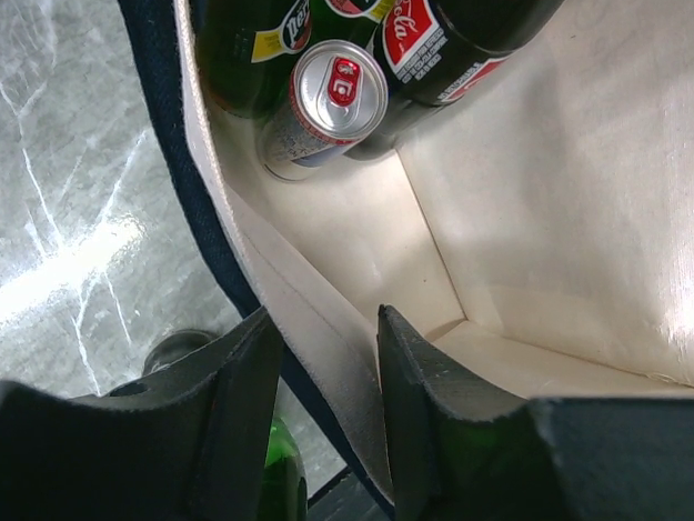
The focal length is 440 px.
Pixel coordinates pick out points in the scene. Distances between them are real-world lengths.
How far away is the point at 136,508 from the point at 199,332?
0.283 m

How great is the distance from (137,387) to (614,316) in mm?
257

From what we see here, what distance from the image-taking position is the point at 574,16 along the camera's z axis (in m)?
0.215

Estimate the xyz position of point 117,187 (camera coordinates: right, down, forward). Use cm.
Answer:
(-16.5, -5.3, 31.0)

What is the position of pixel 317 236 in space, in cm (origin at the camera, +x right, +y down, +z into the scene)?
(-2.4, -2.0, 35.4)

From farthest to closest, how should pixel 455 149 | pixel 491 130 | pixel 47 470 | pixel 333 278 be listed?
pixel 333 278
pixel 455 149
pixel 491 130
pixel 47 470

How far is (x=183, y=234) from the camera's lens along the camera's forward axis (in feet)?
1.065

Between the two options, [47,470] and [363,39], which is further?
[363,39]

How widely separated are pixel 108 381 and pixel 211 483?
280 millimetres

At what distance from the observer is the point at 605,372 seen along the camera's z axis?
257 millimetres

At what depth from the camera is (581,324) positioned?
271 mm

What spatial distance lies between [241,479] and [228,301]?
250 millimetres

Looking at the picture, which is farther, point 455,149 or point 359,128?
point 455,149

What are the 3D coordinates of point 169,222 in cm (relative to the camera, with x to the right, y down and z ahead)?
(-13.2, -2.8, 32.1)

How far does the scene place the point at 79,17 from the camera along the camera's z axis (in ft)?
0.988

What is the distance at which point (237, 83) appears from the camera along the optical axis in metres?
0.261

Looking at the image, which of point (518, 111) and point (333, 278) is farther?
point (333, 278)

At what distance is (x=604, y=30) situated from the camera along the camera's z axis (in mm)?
207

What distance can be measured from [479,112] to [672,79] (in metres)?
0.121

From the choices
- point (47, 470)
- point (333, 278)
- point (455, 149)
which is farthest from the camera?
point (333, 278)

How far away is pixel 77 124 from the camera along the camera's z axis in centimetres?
30.1

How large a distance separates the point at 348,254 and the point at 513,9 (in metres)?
0.227

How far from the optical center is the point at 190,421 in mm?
64
